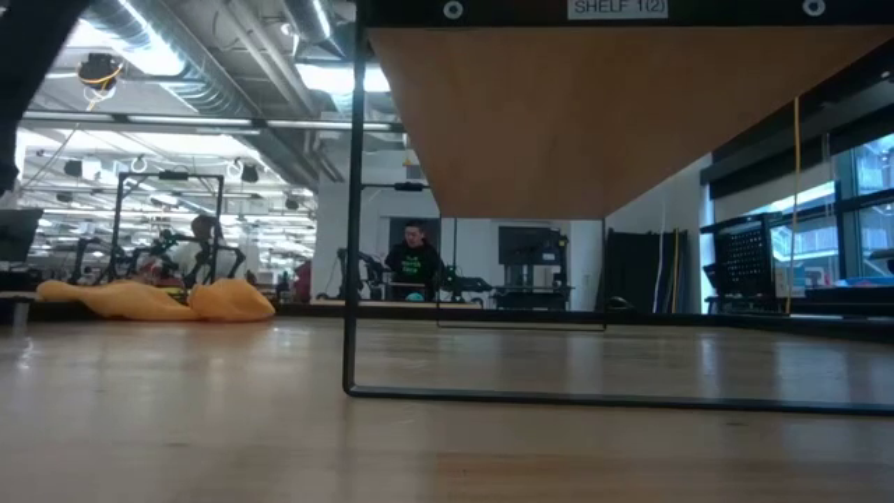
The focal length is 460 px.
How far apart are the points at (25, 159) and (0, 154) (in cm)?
4.6
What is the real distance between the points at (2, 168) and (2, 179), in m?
0.012
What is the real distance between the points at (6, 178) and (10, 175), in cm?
0.7
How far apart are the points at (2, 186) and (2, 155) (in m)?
0.033
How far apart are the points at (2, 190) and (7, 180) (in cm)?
1.2
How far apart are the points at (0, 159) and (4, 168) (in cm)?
1.7
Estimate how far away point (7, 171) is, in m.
0.412
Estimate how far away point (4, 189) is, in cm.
41.3
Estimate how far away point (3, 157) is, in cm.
39.4
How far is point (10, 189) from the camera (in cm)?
42.4
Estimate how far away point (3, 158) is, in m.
0.395
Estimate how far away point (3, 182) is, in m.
0.410
